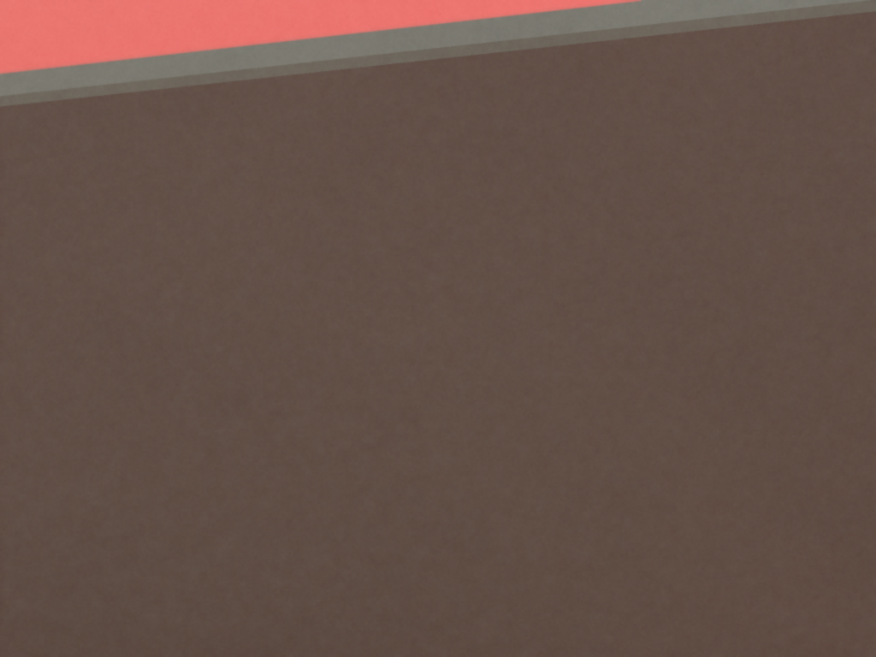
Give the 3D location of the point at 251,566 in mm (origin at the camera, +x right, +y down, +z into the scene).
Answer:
(-34, 43, 268)

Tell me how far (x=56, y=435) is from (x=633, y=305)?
100 mm

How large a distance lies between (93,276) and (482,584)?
0.295ft

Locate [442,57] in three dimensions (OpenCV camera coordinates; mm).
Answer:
(1, -35, 190)

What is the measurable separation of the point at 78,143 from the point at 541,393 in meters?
0.078

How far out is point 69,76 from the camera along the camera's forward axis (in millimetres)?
203

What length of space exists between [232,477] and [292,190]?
0.210 feet

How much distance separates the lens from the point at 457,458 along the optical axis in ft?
0.794

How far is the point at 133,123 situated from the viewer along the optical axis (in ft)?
0.665

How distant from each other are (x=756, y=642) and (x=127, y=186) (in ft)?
0.455

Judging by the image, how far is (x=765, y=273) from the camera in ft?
0.685

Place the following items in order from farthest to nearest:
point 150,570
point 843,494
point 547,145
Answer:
point 150,570, point 843,494, point 547,145

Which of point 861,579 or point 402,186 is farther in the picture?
point 861,579

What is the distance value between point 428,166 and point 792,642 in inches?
4.73

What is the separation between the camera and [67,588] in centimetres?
27.9

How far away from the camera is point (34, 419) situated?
0.247 metres

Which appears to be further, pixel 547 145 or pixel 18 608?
pixel 18 608

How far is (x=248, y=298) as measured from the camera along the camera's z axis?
22.3cm

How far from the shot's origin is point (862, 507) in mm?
240

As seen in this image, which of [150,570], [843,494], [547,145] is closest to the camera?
[547,145]

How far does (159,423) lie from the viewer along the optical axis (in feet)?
0.801

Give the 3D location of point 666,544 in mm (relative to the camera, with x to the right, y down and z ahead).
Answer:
(39, 36, 251)
